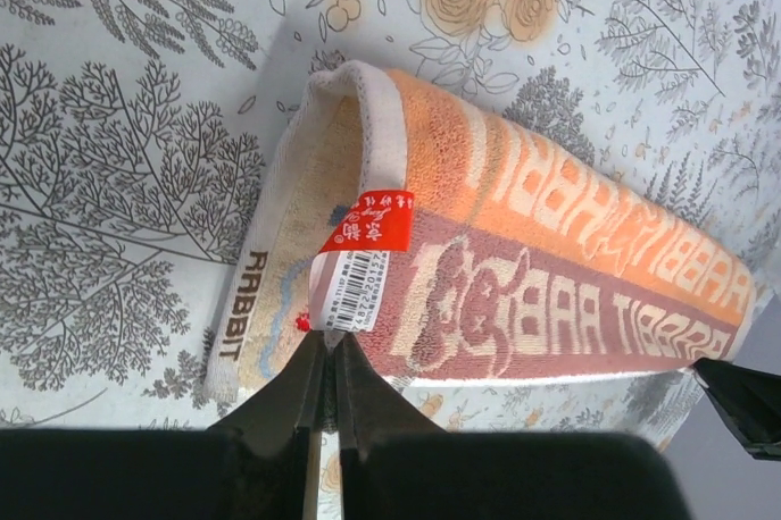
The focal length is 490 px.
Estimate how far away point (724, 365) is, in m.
0.445
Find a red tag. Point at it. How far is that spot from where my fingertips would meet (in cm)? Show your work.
Where the fingertips would meet: at (330, 338), depth ≈ 14.9 cm
Red tag: at (374, 226), depth ≈ 13.8 cm
Ahead = object depth - fingertip depth = 13.8 - 14.9 = -1.1 cm
Right of the fingertips ≈ 1.3 cm
Down from the fingertips ≈ -3.3 cm
Straight-line distance = sqrt(ahead^2 + right^2 + down^2) = sqrt((-1.1)^2 + 1.3^2 + (-3.3)^2) = 3.7 cm
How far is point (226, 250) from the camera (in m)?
0.171
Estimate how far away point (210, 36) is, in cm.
13.9
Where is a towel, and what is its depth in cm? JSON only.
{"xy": [555, 285], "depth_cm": 26.5}
